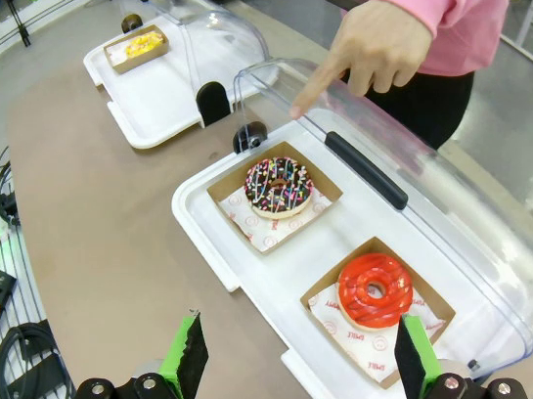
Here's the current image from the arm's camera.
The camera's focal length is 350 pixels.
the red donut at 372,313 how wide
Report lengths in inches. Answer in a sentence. In reality, the red donut at 372,313 is 3.5 in wide.
